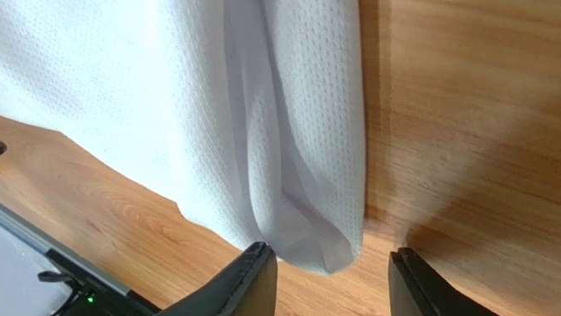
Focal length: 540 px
I want to know how far the white t-shirt located at (181, 56) is from pixel (309, 10).
=> 30 mm
Is pixel (469, 37) nearer to the point the photo was taken from than the white t-shirt located at (181, 56)? Yes or no?
=> yes
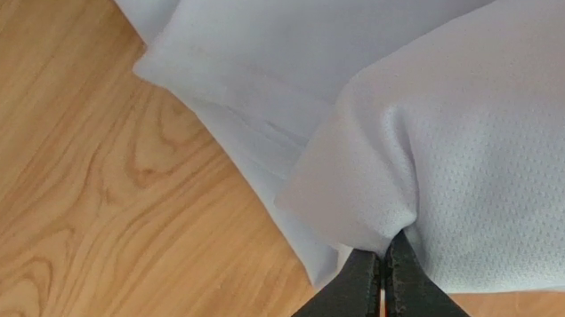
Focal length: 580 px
I want to know how far pixel (358, 258) is from pixel (284, 18).
=> 107 mm
Is pixel (524, 91) nearer to the point the photo was taken from than pixel (17, 35)? Yes or no?
=> yes
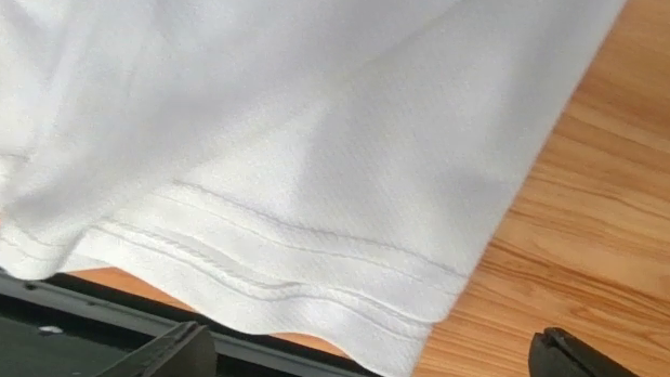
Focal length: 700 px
I want to know how far the white t-shirt located at (224, 85) is from pixel (462, 74).
=> 63 mm
Is pixel (461, 349) nearer to the point the photo was taken from than the white t-shirt located at (224, 85)? Yes or no?
=> no
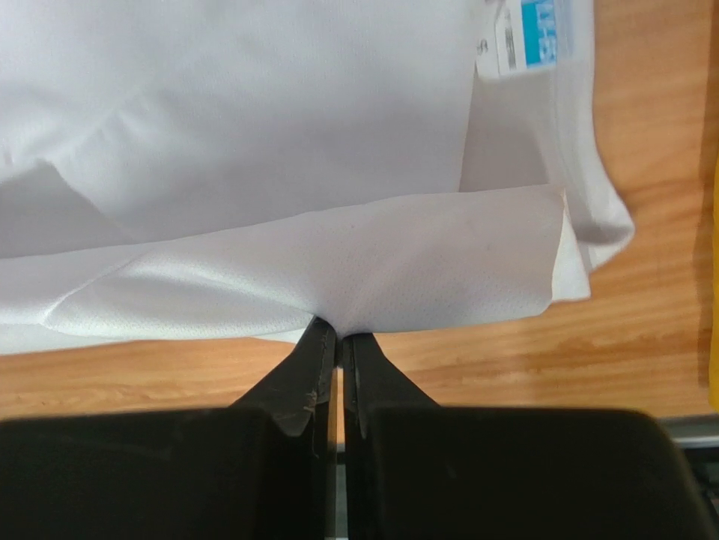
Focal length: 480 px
I want to know how far pixel (428, 159) is from the blue neck label located at (535, 28).
=> 59 mm
Is pixel (319, 331) nearer to the point the photo was taken from than pixel (119, 43)? Yes or no?
=> yes
